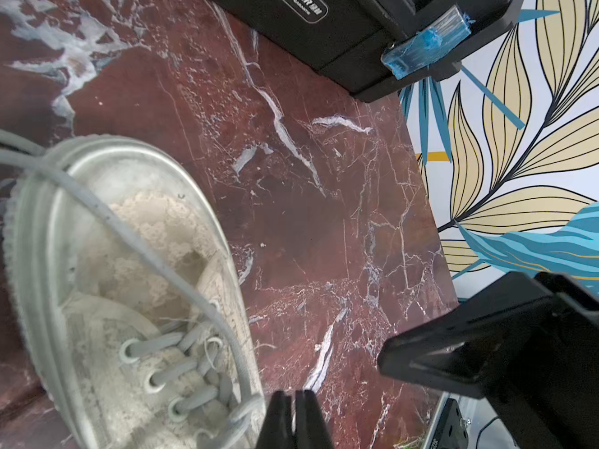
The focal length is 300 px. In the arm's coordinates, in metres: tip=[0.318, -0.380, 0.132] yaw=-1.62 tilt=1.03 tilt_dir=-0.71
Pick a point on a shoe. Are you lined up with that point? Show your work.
Shoe: pixel (131, 358)
Going straight down, the gripper lands at: (203, 381)
Error right in the image ≈ -0.027 m
Error up in the image ≈ 0.010 m
Image right, in the arm's axes = (cos(yaw), sin(yaw)) = (cos(-1.62), sin(-1.62)) = (-0.049, -0.999)
Image up, in the arm's axes = (-sin(yaw), cos(yaw)) = (0.999, -0.049)
Move = error right * image right + error up * image up = -0.027 * (-0.049, -0.999) + 0.010 * (0.999, -0.049) = (0.011, 0.026) m
Goal = tip + move = (0.318, -0.380) + (0.011, 0.026) = (0.329, -0.354) m
Length of the move = sqrt(0.011^2 + 0.026^2) = 0.028 m
Lined up (within 0.02 m)? 0.028 >= 0.02, so no
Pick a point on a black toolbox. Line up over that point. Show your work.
Black toolbox: pixel (333, 11)
Going straight down, the gripper lands at: (203, 381)
Error right in the image ≈ 0.088 m
Error up in the image ≈ 0.257 m
Image right, in the arm's axes = (cos(yaw), sin(yaw)) = (cos(-1.62), sin(-1.62)) = (-0.049, -0.999)
Image up, in the arm's axes = (-sin(yaw), cos(yaw)) = (0.999, -0.049)
Move = error right * image right + error up * image up = 0.088 * (-0.049, -0.999) + 0.257 * (0.999, -0.049) = (0.252, -0.101) m
Goal = tip + move = (0.318, -0.380) + (0.252, -0.101) = (0.570, -0.481) m
Length of the move = sqrt(0.252^2 + (-0.101)^2) = 0.271 m
Lined up already (within 0.02 m)? 0.271 >= 0.02, so no
